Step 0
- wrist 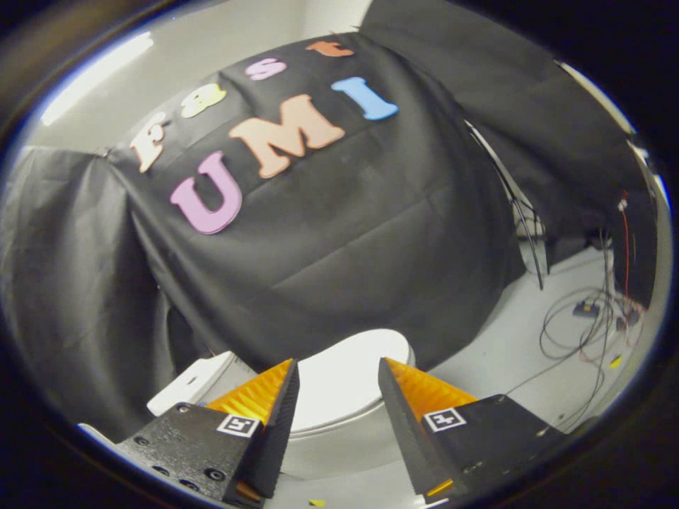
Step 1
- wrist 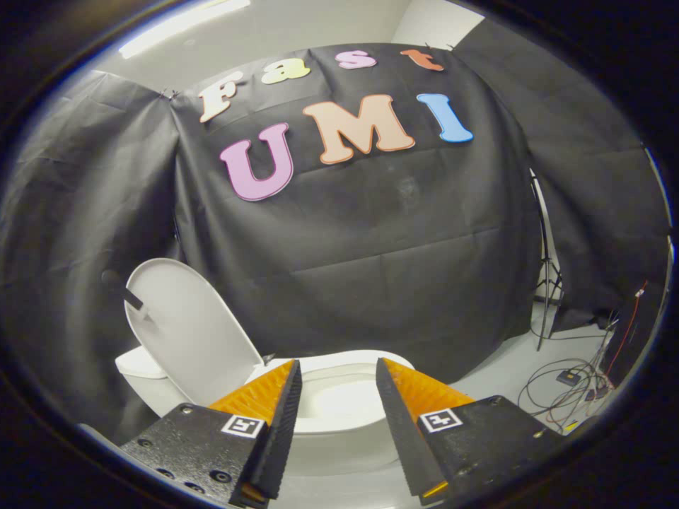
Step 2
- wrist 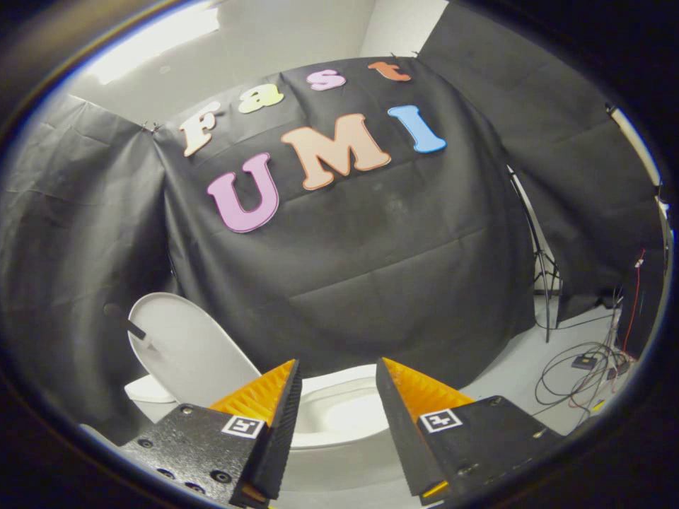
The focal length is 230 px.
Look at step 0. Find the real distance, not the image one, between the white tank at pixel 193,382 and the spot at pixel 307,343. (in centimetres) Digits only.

43.1

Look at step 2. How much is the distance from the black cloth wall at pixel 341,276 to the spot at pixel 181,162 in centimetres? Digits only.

102.6

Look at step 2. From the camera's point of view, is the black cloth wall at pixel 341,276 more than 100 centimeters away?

No

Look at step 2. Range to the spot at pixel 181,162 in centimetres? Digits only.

84.7

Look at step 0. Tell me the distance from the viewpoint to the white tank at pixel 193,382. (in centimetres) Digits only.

36.2

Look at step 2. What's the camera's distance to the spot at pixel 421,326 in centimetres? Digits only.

65.6

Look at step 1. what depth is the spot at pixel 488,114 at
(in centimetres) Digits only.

59.4

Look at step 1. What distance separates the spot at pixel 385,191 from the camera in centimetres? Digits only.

67.2

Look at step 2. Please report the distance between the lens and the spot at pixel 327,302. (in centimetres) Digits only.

69.5

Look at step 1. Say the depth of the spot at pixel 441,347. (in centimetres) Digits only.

65.9

